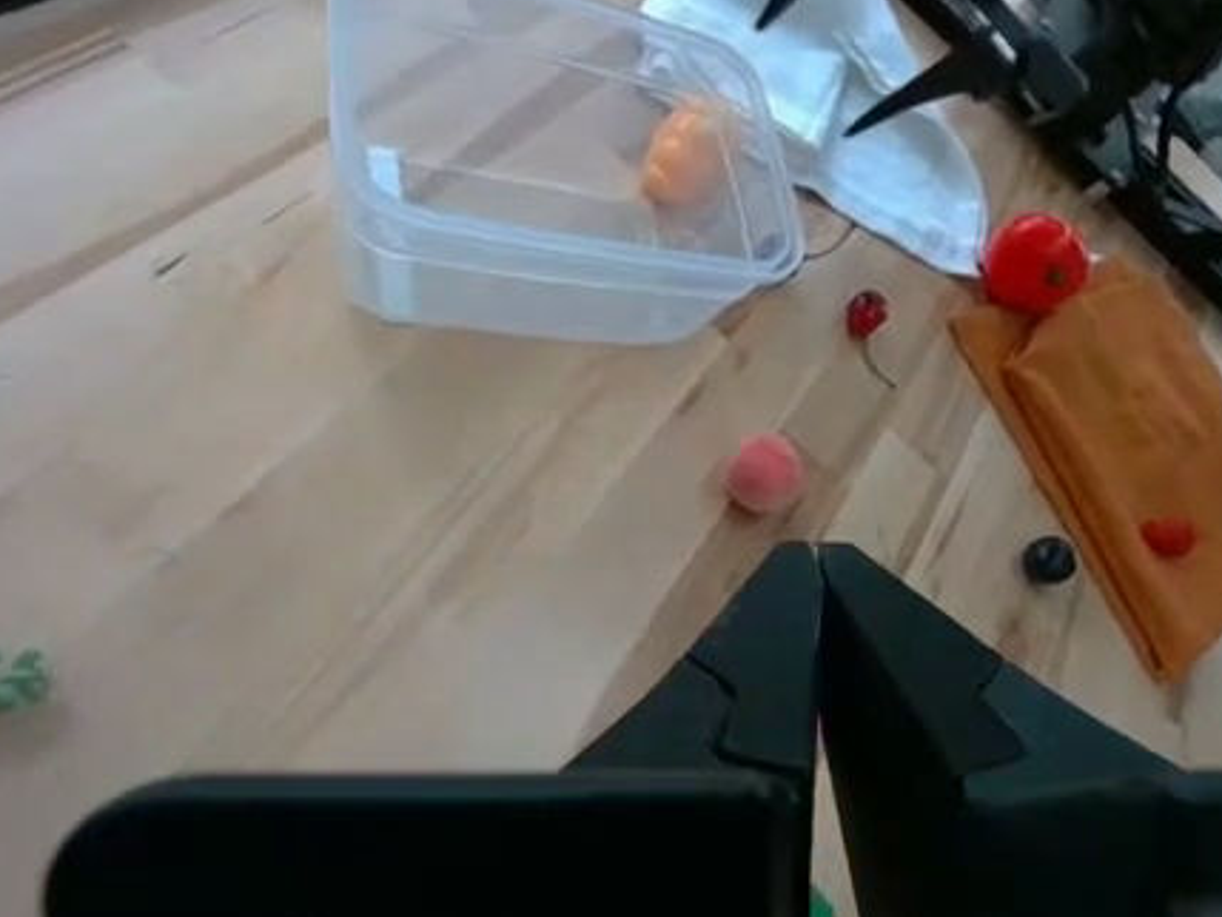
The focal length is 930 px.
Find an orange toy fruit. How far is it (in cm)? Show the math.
Location: (679, 169)
Endpoints: (678, 207), (689, 100)
Span in the image = sqrt((689 - 678)**2 + (207 - 100)**2) = 108 px
Physical span ~ 4.9 cm
Distance = focal length * physical span / span in the image = 930 * 4.9 / 108 = 42.2 cm
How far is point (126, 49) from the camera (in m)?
0.345
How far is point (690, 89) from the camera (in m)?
0.398
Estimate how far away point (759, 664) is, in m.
0.073
